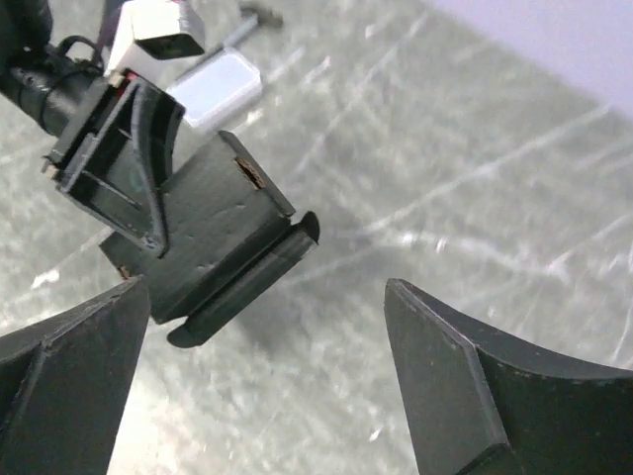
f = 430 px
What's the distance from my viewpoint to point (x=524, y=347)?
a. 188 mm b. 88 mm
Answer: b
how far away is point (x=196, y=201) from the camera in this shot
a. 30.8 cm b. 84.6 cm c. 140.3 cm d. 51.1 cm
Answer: a
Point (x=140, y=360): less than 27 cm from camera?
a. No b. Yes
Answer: a
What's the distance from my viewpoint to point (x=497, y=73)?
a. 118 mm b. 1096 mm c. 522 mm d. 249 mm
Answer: c
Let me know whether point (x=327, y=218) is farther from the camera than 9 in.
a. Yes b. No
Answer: a
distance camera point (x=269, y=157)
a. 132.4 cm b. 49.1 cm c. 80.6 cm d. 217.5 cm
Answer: b
